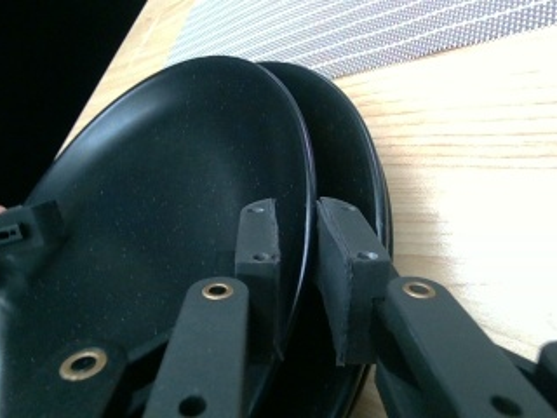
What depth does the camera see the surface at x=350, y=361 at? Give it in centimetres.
7.7
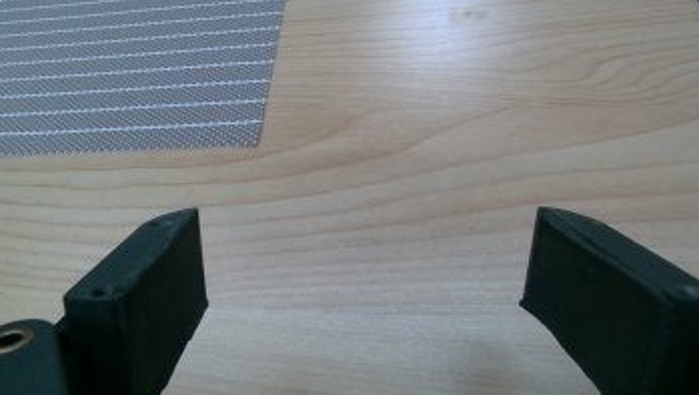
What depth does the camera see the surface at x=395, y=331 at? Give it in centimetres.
13.2
